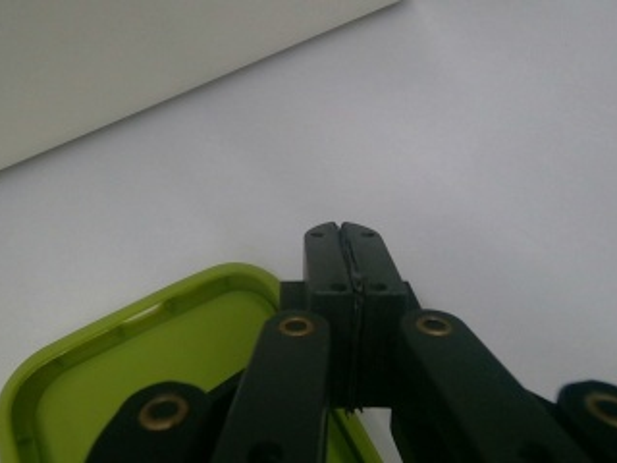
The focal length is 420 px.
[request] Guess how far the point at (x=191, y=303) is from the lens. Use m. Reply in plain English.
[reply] The camera is separated from the point at (x=191, y=303) by 0.126 m.
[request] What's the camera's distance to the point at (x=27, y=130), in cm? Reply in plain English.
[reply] The estimated depth of the point at (x=27, y=130) from the camera is 13.3 cm.
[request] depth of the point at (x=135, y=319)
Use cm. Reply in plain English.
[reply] From the lens, the point at (x=135, y=319) is about 12.0 cm away.
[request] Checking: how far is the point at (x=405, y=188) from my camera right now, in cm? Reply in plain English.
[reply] From the viewpoint of this photo, the point at (x=405, y=188) is 15.0 cm away.
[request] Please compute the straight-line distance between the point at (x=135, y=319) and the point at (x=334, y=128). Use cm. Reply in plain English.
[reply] A string stretched from the point at (x=135, y=319) to the point at (x=334, y=128) would measure 9.8 cm.
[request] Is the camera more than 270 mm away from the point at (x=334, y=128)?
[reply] no
